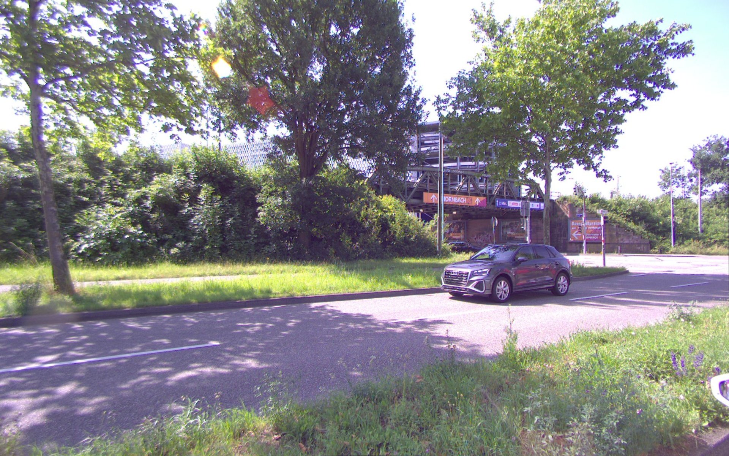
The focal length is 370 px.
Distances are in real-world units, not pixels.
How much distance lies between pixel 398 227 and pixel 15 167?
2096 cm

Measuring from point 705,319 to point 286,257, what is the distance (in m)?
18.5

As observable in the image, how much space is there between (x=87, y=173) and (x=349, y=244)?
623 inches

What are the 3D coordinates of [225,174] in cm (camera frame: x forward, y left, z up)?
(2359, 896, 340)

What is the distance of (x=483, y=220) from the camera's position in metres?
51.9

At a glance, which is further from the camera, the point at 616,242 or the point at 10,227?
the point at 616,242

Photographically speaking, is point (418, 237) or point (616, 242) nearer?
point (418, 237)

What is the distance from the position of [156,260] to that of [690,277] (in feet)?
75.9

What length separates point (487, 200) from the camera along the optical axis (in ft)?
142

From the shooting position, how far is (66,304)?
7.29 meters

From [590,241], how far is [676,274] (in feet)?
109

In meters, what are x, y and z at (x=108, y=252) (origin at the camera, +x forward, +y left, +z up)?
(16.74, 11.62, -0.94)

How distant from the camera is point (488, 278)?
10.0 meters

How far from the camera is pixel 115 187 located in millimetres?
21149

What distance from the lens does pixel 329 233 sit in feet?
76.7

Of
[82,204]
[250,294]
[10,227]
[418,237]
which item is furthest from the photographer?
[418,237]

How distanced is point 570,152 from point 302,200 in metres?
15.1

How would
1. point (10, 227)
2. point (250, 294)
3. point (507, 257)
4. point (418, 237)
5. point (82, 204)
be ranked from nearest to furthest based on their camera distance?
point (250, 294) → point (507, 257) → point (10, 227) → point (82, 204) → point (418, 237)

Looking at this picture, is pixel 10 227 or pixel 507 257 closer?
pixel 507 257

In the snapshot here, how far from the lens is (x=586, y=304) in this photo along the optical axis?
8.64 meters

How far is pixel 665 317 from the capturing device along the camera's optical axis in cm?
572

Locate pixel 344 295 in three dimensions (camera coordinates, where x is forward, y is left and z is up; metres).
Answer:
(10.00, 0.60, -1.65)

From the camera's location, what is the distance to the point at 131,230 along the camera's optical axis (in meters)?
18.7
